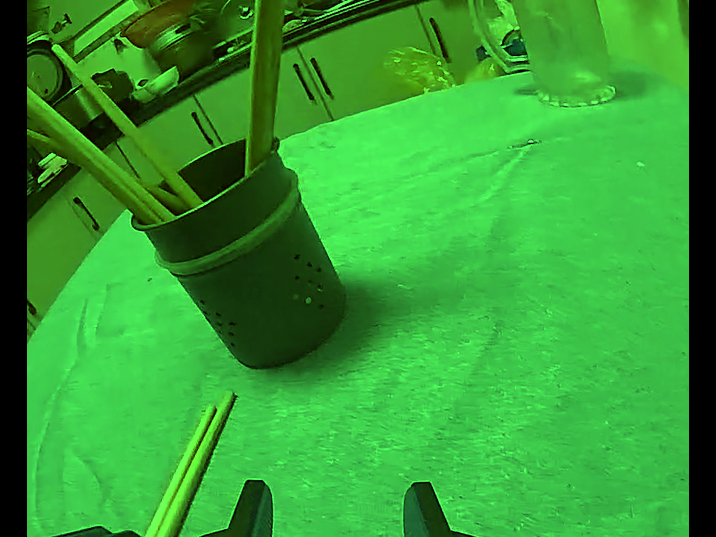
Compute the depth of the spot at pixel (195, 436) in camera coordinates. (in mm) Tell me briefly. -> Roughly 220 mm.
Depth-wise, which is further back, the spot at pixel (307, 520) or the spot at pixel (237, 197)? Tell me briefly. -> The spot at pixel (237, 197), by depth.
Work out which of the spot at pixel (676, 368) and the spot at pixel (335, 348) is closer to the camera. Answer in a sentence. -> The spot at pixel (676, 368) is nearer.
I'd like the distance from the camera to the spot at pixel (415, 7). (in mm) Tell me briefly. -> 1236 mm.
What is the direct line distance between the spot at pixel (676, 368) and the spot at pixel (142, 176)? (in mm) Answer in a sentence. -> It comes to 1735 mm.
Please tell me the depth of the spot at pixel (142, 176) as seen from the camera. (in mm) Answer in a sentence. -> The spot at pixel (142, 176) sits about 1594 mm away.
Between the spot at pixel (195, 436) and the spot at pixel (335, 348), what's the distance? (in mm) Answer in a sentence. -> It comes to 84 mm.
